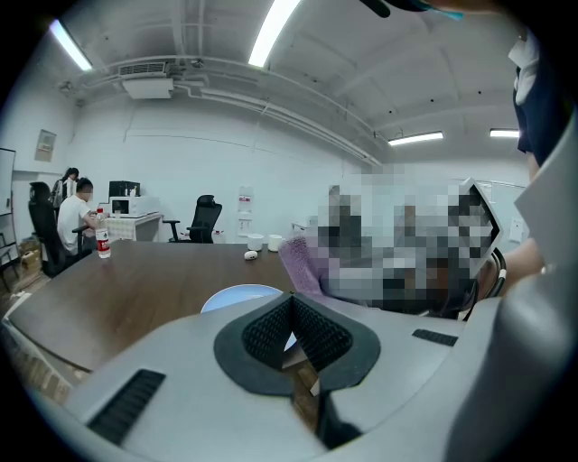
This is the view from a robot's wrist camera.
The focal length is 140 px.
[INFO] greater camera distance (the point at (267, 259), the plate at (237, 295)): the point at (267, 259)
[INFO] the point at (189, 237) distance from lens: 2.05 metres
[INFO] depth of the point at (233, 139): 2.50 metres
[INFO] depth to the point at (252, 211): 2.79 metres
